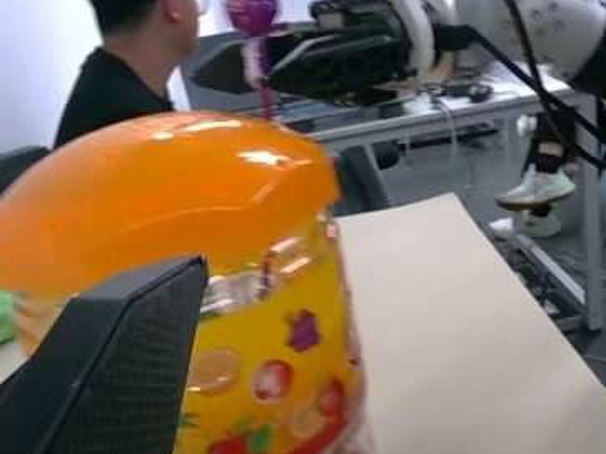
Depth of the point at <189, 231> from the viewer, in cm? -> 22.1 centimetres.
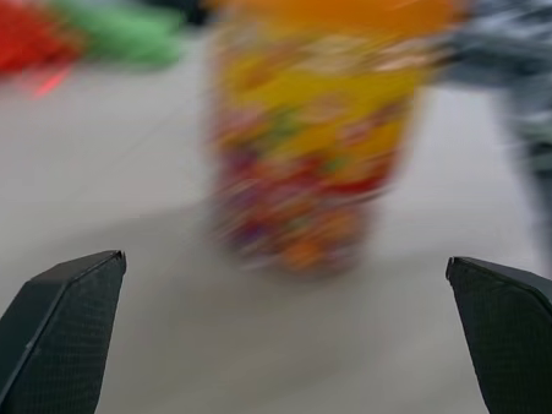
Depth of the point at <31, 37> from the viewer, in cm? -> 54.1 centimetres.
